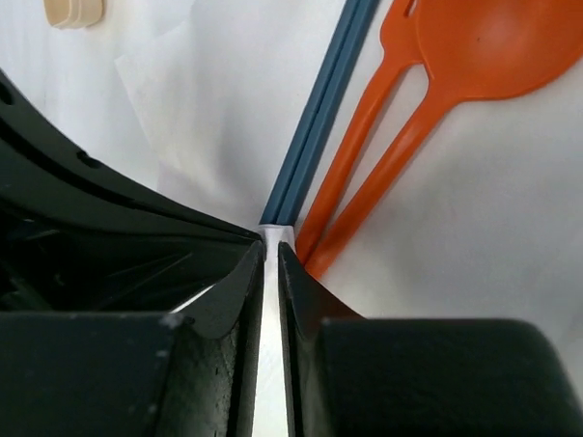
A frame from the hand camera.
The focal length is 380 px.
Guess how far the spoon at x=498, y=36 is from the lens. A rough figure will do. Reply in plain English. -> The z-distance from the camera to the spoon at x=498, y=36 is 4 inches.
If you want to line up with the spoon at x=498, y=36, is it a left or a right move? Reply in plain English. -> In this image, the spoon at x=498, y=36 sits on the gripper's right.
